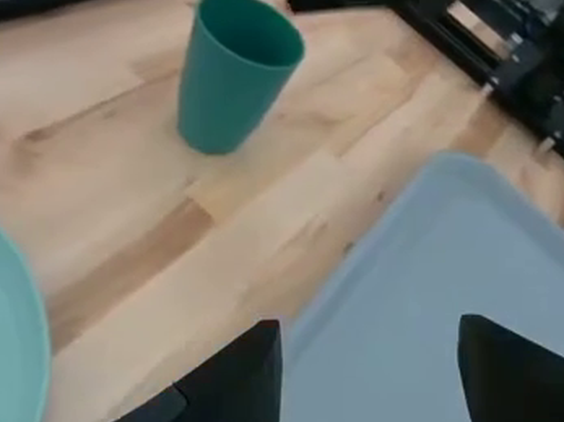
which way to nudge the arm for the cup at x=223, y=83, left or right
Left
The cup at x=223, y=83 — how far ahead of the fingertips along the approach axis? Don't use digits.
Eleven inches
